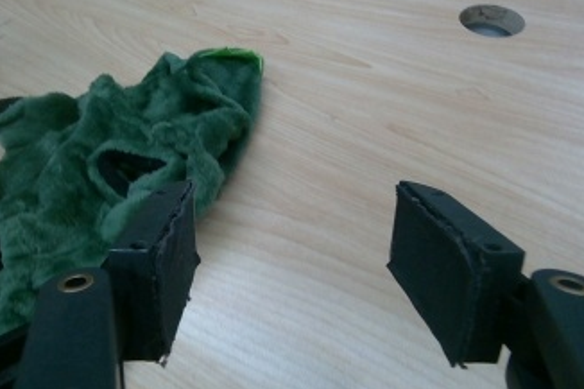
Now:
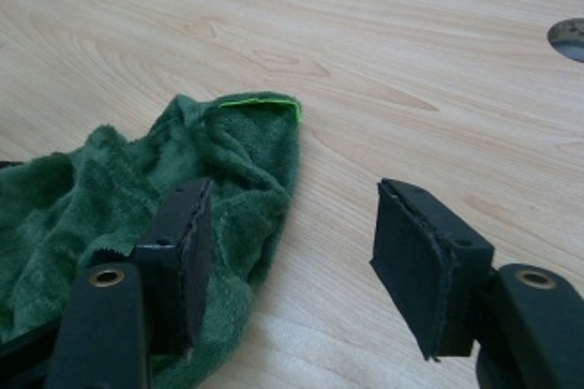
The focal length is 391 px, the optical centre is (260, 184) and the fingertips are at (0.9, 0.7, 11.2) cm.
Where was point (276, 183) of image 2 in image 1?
[242, 109]
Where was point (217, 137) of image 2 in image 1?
[197, 77]
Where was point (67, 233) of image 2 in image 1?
[78, 143]
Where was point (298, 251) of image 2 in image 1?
[257, 161]
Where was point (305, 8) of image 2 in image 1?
out of view
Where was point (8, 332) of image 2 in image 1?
[34, 207]
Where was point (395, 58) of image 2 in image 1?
[340, 31]
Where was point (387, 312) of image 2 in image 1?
[324, 198]
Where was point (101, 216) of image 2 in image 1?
[104, 133]
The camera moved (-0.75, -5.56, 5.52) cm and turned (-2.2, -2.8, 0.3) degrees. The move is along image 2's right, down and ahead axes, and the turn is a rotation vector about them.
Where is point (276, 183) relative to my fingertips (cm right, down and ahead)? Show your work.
Match in image 1: (242, 109)
Lens distortion: small
With the camera's turn undone = (242, 109) rotated by (2.2, 2.8, -0.3) degrees = (261, 93)
Parallax in y = 93 - 183 = -90 px
Pixels from centre = 93 - 184 = -91 px
Depth = (focal length * move down - pixels from centre * move ahead) / parallax = (391 * (-5.56) - (-91) * 5.52) / (-90) = (-2173.96 - (-502.32)) / (-90) = -1671.64 / (-90) = 18.6 cm
Right of the camera = (x - centre x) * depth / focal length = (276 - 260) * 18.6 / 391 = 0.8 cm
Down from the camera = (y - centre y) * depth / focal length = (183 - 184) * 18.6 / 391 = 0.0 cm
From the fingertips = (right, down, depth) - fingertips = (0.8, 0.0, 18.6) - (0.9, 0.7, 11.2) = (-0.1, -0.7, 7.4) cm
Between the fingers? no
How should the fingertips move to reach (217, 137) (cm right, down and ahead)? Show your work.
Match in image 1: (197, 77)
Lens distortion: small
With the camera's turn undone = (197, 77) rotated by (2.2, 2.8, -0.3) degrees = (215, 62)
Parallax in y = 62 - 137 = -75 px
Pixels from centre = 62 - 184 = -122 px
Depth = (focal length * move down - pixels from centre * move ahead) / parallax = (391 * (-5.56) - (-122) * 5.52) / (-75) = (-2173.96 - (-673.44)) / (-75) = -1500.52 / (-75) = 20.0 cm
Right of the camera = (x - centre x) * depth / focal length = (217 - 260) * 20.0 / 391 = -2.2 cm
Down from the camera = (y - centre y) * depth / focal length = (137 - 184) * 20.0 / 391 = -2.4 cm
From the fingertips = (right, down, depth) - fingertips = (-2.2, -2.4, 20.0) - (0.9, 0.7, 11.2) = (-3.1, -3.1, 8.8) cm
Between the fingers? no
